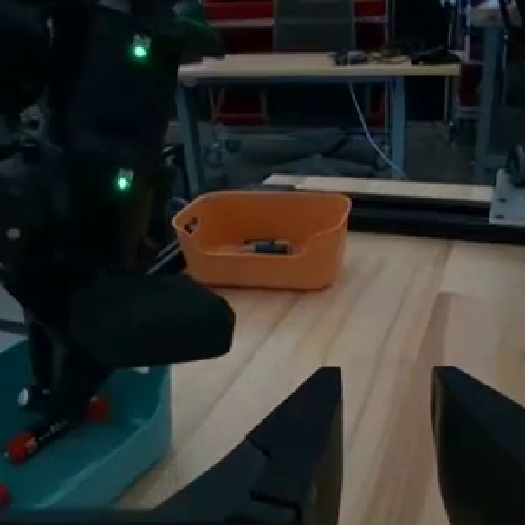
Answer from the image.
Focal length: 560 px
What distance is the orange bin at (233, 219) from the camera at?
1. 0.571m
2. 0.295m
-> 1
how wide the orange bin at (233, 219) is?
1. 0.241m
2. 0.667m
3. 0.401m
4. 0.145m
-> 4
